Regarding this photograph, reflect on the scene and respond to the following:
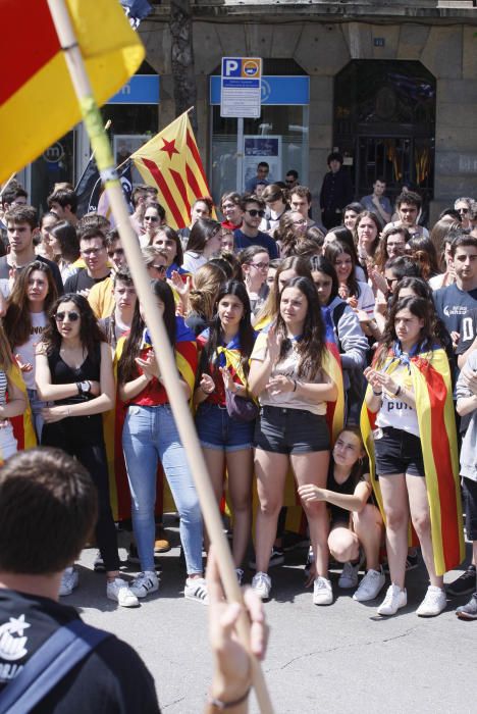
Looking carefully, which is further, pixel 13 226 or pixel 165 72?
pixel 165 72

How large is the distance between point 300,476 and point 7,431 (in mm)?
1666

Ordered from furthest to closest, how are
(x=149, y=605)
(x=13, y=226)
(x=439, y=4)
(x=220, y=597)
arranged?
(x=439, y=4) > (x=13, y=226) > (x=149, y=605) > (x=220, y=597)

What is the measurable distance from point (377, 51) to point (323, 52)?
3.15 ft

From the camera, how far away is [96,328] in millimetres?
6652

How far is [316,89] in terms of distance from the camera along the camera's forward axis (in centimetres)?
2069

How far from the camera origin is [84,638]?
2213 mm

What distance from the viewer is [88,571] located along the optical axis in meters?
7.00

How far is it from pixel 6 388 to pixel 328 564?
219 cm

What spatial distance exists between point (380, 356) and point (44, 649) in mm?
4520

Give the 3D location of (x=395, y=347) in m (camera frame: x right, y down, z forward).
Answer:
(0.88, -0.05, 6.49)

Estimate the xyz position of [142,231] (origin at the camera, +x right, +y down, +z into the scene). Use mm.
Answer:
(-822, -1074, 9891)

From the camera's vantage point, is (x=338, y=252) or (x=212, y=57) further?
(x=212, y=57)

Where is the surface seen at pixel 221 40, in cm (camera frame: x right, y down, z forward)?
(-30, -567, 2078)

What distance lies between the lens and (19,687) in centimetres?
217

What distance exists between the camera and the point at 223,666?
2.11 metres

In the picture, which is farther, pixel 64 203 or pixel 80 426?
pixel 64 203

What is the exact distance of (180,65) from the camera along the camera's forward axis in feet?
59.7

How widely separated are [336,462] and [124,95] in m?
15.6

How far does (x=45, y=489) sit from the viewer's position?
7.64 ft

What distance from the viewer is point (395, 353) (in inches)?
255

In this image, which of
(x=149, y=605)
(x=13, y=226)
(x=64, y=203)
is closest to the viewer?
(x=149, y=605)

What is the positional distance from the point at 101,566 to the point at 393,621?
5.97 ft
